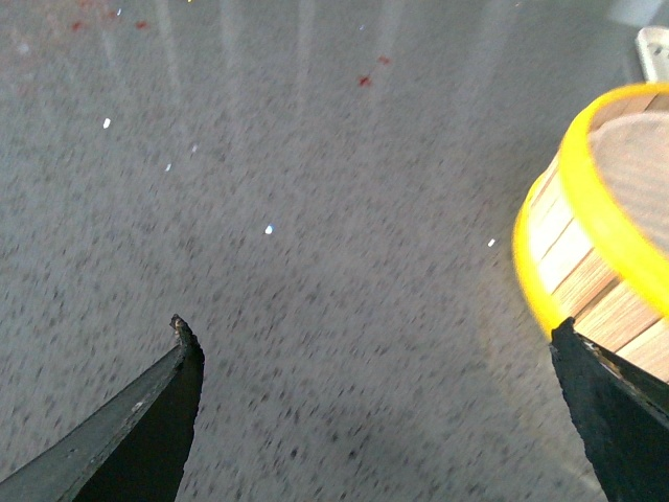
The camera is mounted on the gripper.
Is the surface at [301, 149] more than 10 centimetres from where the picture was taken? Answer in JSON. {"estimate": true}
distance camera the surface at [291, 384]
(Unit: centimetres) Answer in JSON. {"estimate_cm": 17.7}
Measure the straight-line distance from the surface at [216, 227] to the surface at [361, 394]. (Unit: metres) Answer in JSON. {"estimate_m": 0.119}
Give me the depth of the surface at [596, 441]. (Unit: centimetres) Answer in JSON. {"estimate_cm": 8.6}
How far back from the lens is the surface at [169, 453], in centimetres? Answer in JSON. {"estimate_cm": 8.7}
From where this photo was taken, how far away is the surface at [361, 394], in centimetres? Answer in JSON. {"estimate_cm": 17.7}
